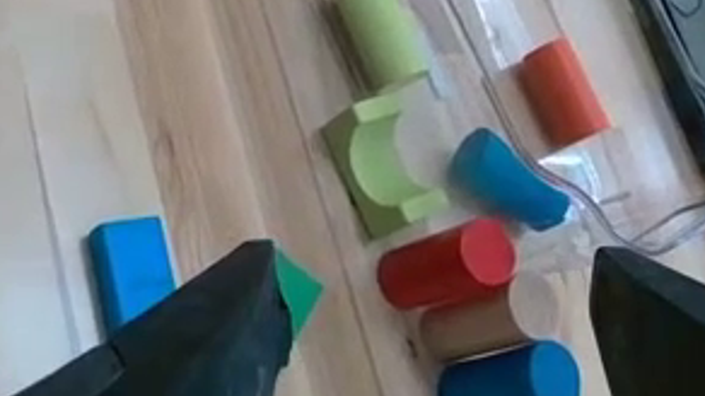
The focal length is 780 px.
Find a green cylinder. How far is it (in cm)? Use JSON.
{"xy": [377, 22], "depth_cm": 38.8}
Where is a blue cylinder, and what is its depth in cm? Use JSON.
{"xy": [505, 387], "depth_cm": 32.8}
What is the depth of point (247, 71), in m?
0.37
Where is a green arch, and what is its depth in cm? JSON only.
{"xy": [382, 162], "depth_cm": 37.5}
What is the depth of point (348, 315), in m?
0.35
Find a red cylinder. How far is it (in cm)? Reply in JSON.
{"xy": [445, 264], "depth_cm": 33.2}
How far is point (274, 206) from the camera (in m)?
0.35
